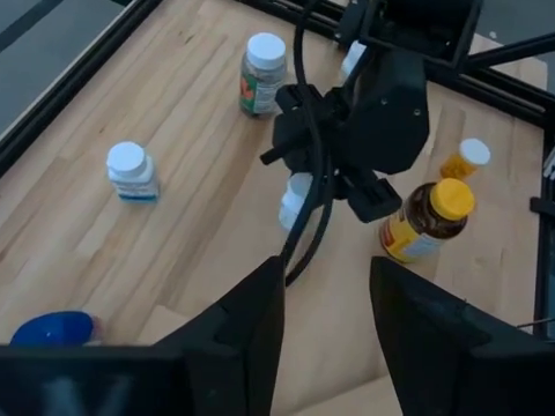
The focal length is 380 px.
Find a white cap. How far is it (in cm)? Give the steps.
Location: (265, 47)
Edges: (246, 50), (285, 50)
Size in pixels = 285 − 246 = 39 px
Physical size ≈ 5.0 cm
Depth = focal length × physical size ÷ size in pixels = 380 × 5.0 ÷ 39 = 48.7 cm
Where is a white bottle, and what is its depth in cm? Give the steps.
Location: (131, 173)
Edges: (110, 179), (152, 168)
Size in pixels = √((152 − 110)² + (179 − 168)²) = 43 px
Physical size ≈ 4.9 cm
Depth = focal length × physical size ÷ size in pixels = 380 × 4.9 ÷ 43 = 43.3 cm
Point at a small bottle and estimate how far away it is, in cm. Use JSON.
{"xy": [471, 157], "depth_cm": 53.5}
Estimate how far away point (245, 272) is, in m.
0.472
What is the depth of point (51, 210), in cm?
46.1
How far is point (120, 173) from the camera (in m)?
0.422
